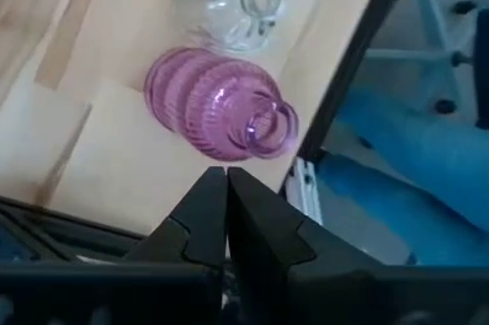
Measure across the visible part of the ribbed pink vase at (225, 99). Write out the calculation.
Real span ≈ 5.6 cm
Opposite edges: (193, 146), (251, 63)
Apparent span = √((251 - 193)² + (146 - 63)²) = 101 px
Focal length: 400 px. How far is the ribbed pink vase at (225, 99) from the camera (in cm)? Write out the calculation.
Depth = focal length · real span / apparent span = 400 · 5.6 / 101 = 22.2 cm
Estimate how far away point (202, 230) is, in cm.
6.9
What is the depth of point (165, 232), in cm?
6.8
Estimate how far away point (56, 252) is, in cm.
24.8
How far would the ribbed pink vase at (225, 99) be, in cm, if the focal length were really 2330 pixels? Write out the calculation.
Depth = focal length · real span / apparent span = 2330 · 5.6 / 101 = 129.2 cm
